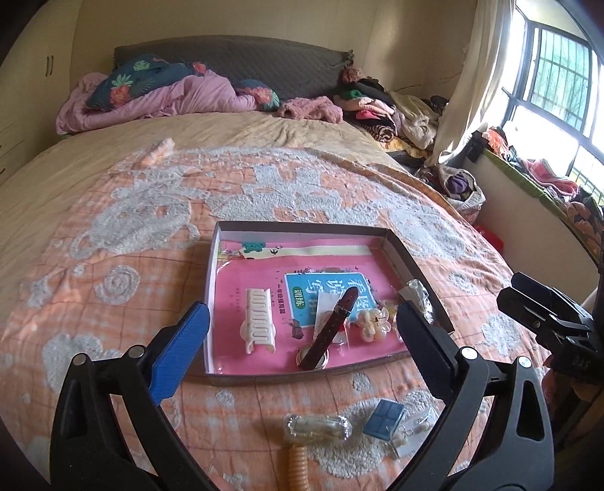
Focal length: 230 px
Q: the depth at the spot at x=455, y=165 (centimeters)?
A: Around 155.9 centimeters
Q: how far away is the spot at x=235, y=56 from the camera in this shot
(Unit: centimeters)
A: Around 138.8 centimeters
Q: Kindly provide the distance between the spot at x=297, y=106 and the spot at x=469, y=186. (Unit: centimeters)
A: Around 129.6 centimeters
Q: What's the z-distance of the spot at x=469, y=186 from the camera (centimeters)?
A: Around 130.9 centimeters
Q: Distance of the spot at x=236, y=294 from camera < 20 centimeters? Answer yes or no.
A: No
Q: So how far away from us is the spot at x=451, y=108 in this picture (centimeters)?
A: Around 133.9 centimeters
